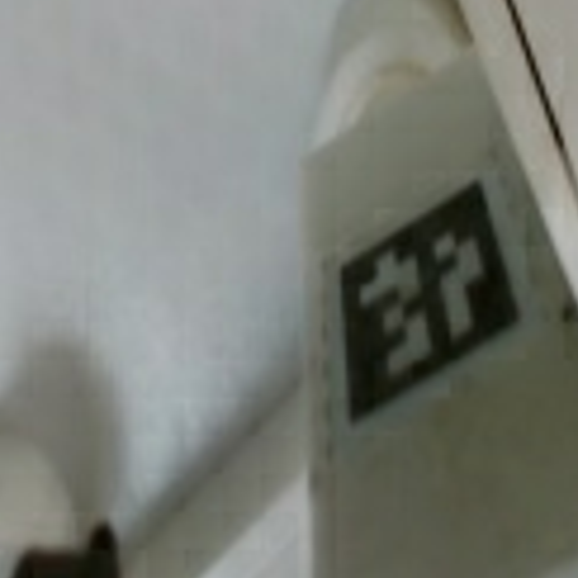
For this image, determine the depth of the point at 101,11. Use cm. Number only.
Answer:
16.1
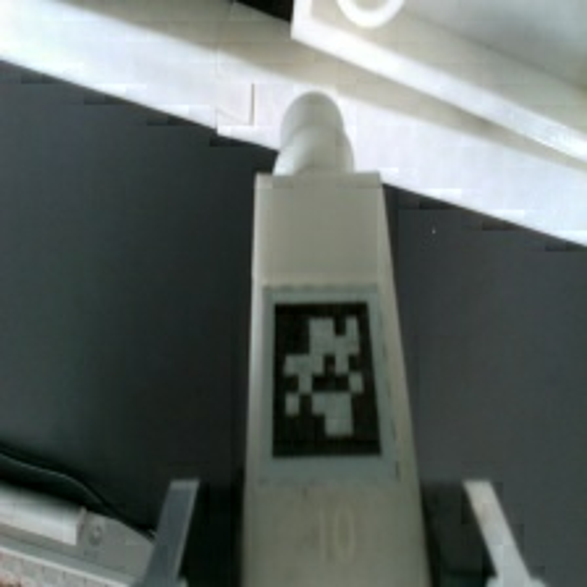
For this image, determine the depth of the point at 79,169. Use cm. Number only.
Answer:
23.7
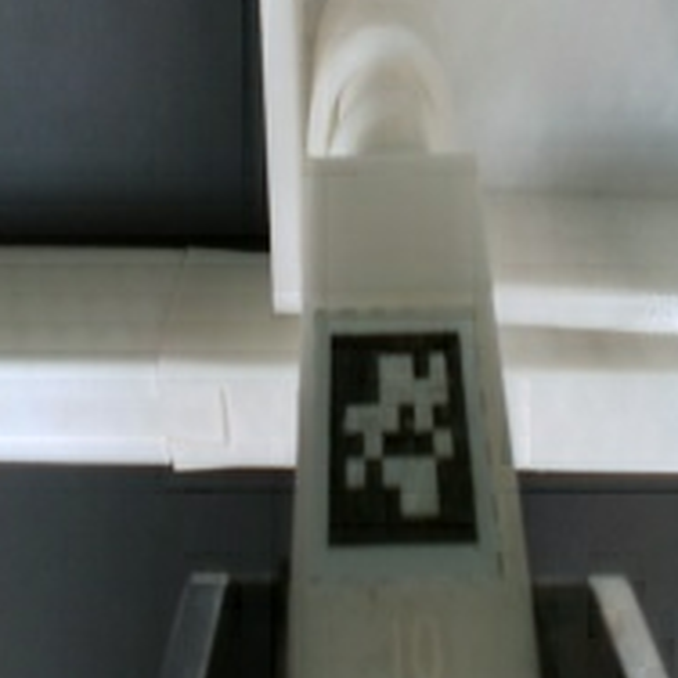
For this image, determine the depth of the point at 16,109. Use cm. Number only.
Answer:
15.5
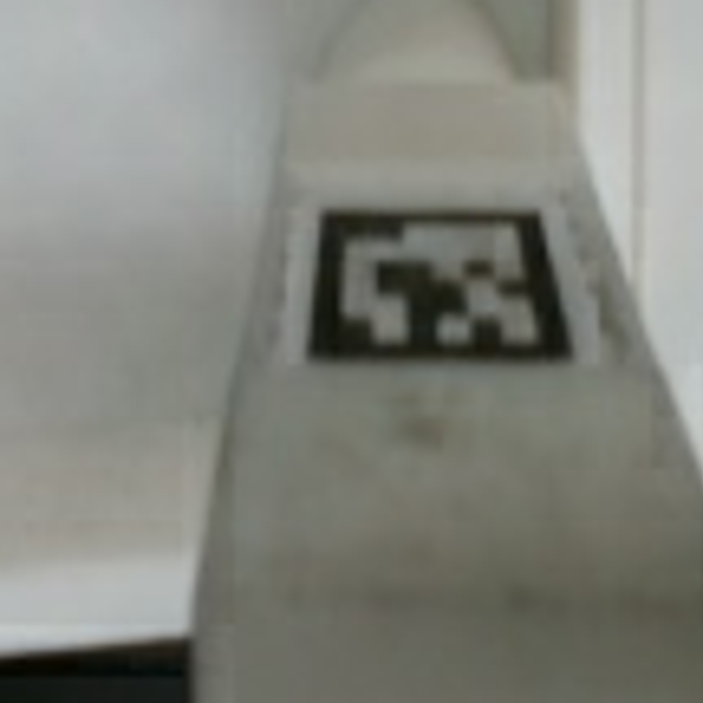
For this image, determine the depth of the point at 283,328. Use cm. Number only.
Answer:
7.8
